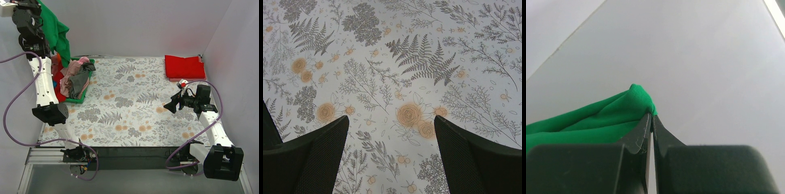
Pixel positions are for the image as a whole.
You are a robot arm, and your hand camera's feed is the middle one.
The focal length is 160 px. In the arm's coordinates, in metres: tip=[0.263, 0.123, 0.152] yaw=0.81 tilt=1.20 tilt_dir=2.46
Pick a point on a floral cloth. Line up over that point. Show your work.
Floral cloth: at (396, 61)
Going straight down, the gripper lands at: (408, 134)
Error right in the image ≈ -0.018 m
Error up in the image ≈ 0.146 m
Image right, in the arm's axes = (cos(yaw), sin(yaw)) = (cos(0.81), sin(0.81)) = (0.689, 0.724)
Image up, in the arm's axes = (-sin(yaw), cos(yaw)) = (-0.724, 0.689)
Move = error right × image right + error up × image up = -0.018 × (0.689, 0.724) + 0.146 × (-0.724, 0.689) = (-0.118, 0.088) m
Goal = tip + move = (0.263, 0.123) + (-0.118, 0.088) = (0.145, 0.211) m
Distance to move = √((-0.118)² + 0.088²) = 0.147 m
Already lined up (within 0.02 m)? 0.147 ≥ 0.02, so no
